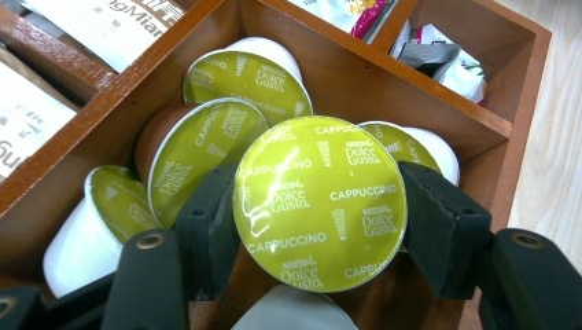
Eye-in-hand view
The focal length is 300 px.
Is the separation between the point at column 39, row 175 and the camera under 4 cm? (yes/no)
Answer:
no
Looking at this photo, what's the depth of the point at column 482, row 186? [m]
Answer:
Depth: 0.107 m.
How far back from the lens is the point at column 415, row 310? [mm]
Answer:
Around 106 mm.
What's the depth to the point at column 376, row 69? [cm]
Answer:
Its depth is about 11.5 cm.
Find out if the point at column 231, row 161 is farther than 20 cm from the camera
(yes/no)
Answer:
no
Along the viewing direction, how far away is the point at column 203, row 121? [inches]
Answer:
3.7 in, roughly.
